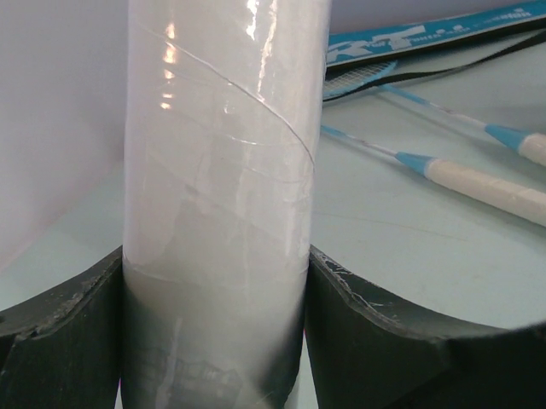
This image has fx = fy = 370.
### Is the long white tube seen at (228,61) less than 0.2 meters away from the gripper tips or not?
Yes

